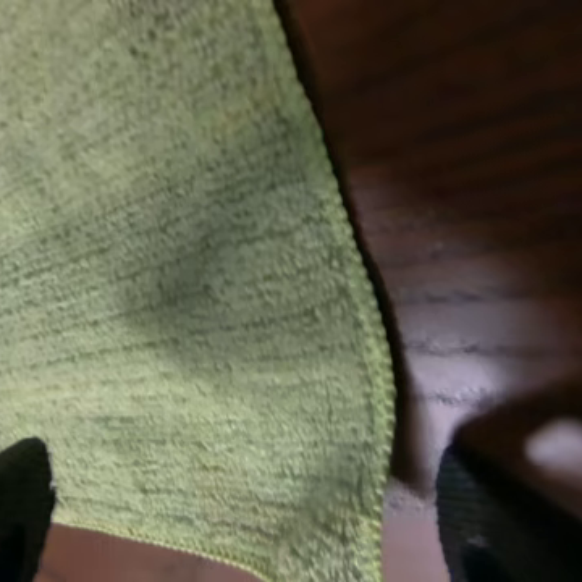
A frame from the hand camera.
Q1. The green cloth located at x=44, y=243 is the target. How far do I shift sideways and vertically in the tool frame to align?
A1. left: 50mm, up: 27mm

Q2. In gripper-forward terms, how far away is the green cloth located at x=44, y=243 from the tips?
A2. 53mm

